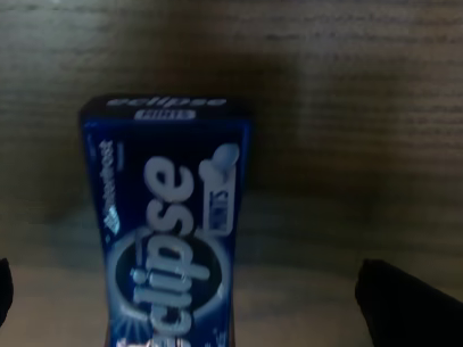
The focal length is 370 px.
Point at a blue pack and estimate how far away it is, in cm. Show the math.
Position in the image: (165, 142)
Endpoints: (99, 221), (236, 221)
Apparent size = 236 - 99 = 137 px
True size ≈ 3.1 cm
Depth = focal length × true size / apparent size = 370 × 3.1 / 137 = 8.4 cm
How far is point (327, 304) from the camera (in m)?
0.12
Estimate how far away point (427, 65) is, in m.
0.09
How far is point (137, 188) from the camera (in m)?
0.08
